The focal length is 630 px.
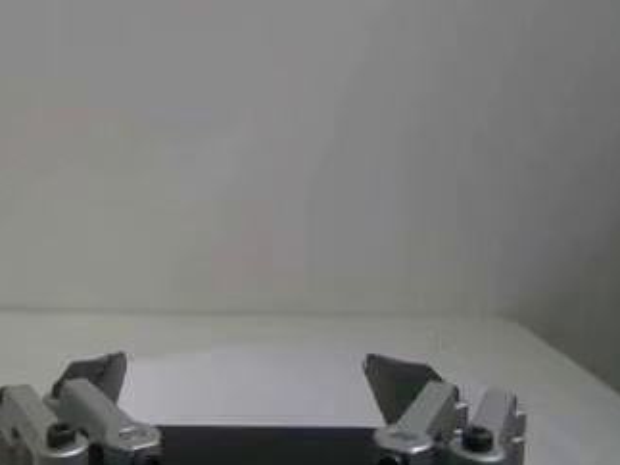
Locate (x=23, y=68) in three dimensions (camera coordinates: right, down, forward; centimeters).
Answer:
(-29.3, -16.8, 60.6)

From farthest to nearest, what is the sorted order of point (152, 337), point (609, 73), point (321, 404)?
point (609, 73) > point (152, 337) > point (321, 404)

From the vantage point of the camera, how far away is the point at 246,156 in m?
0.642

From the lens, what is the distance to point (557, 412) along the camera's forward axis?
1.587ft

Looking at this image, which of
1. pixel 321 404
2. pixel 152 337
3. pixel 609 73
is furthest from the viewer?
pixel 609 73

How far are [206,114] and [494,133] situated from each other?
29.2cm

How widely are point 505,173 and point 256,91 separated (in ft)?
0.882

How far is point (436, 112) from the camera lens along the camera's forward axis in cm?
65.4

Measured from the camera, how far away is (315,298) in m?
0.680

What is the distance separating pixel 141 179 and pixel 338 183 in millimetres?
204

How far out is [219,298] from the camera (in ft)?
2.193

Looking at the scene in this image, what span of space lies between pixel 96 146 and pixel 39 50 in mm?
113

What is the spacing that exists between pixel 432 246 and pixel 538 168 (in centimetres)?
13.2

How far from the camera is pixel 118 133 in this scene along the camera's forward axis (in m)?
0.624

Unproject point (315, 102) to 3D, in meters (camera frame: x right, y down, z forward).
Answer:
(0.004, -0.131, 0.639)

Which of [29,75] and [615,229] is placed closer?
[29,75]

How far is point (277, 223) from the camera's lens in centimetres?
65.9

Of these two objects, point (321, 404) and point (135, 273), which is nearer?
point (321, 404)

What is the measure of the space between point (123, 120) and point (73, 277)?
0.177 meters

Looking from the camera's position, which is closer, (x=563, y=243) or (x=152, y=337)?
(x=152, y=337)

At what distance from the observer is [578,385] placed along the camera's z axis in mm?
533

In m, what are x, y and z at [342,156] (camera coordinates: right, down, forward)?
(0.031, -0.078, 0.653)

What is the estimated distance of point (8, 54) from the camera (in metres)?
0.602
